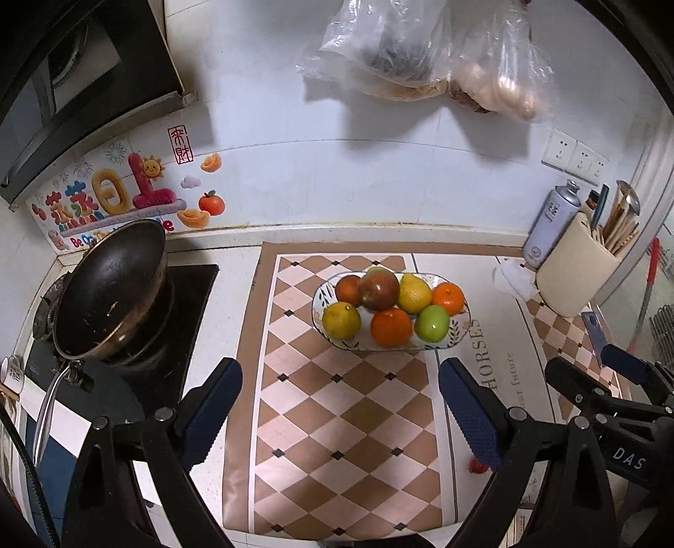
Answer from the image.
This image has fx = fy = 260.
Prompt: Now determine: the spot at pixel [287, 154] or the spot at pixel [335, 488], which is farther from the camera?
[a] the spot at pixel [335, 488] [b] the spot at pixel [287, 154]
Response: b

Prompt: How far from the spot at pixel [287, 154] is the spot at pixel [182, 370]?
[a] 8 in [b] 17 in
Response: b

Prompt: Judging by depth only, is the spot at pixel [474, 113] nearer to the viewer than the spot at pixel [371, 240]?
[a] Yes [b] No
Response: a

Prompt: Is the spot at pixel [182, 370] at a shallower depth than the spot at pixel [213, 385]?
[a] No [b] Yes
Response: a

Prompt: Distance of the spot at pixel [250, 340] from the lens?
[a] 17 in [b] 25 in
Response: a

